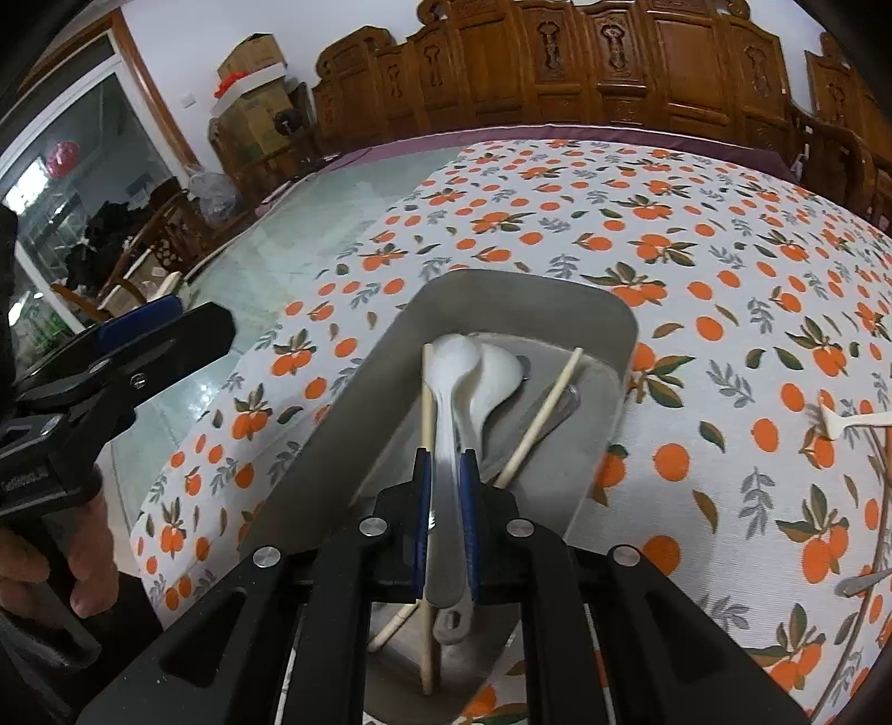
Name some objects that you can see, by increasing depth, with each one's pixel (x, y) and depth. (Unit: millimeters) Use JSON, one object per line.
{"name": "wooden chopstick", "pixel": [428, 670], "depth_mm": 112}
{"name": "wooden chopstick", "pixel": [528, 439], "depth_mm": 162}
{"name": "gray metal tray", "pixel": [367, 444], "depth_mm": 187}
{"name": "carved wooden chair", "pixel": [177, 236], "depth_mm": 929}
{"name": "cardboard box", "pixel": [248, 120], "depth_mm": 1182}
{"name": "clear plastic bag", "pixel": [219, 199], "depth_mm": 1342}

